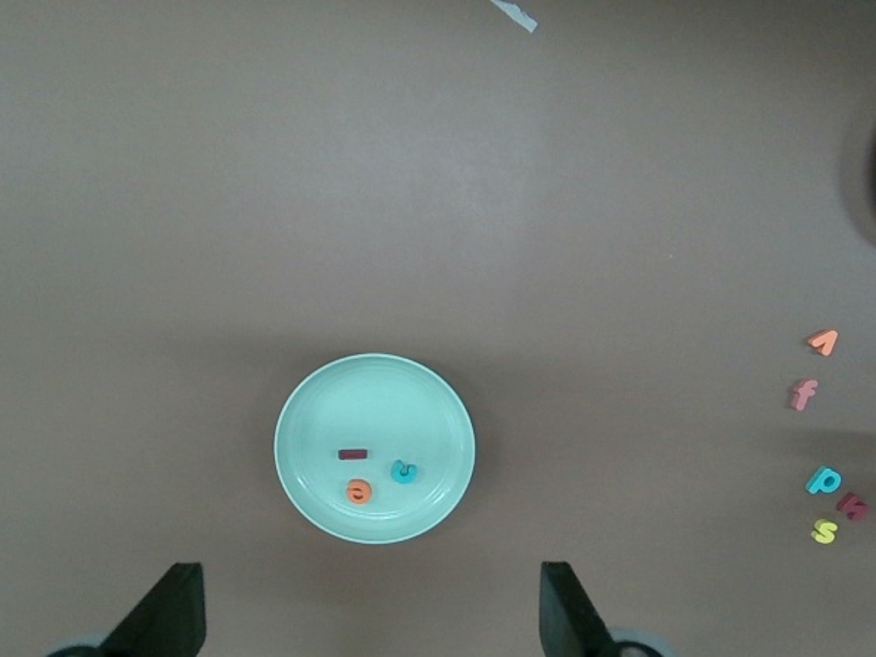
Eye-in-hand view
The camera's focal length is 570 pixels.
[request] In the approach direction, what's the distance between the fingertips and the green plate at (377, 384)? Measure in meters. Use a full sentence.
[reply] The green plate at (377, 384) lies ahead of the gripper tips, along the gripper axis, by 0.404 meters.
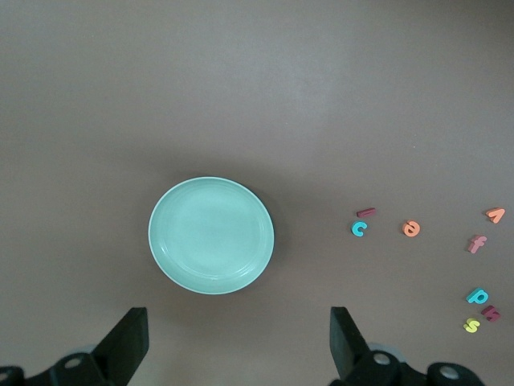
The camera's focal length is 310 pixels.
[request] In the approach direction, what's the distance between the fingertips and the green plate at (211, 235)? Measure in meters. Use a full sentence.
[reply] The green plate at (211, 235) lies ahead of the gripper tips, along the gripper axis, by 0.343 meters.
